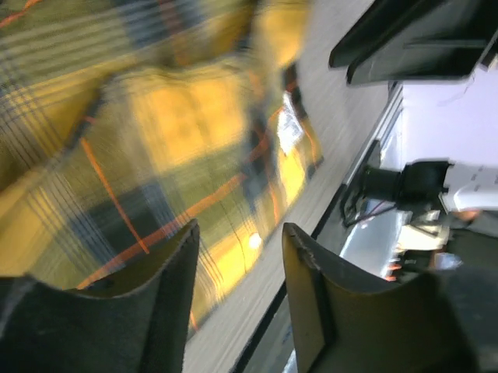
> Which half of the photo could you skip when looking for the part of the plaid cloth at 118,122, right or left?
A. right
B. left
A
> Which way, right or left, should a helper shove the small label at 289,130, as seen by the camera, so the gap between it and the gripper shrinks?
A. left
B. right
A
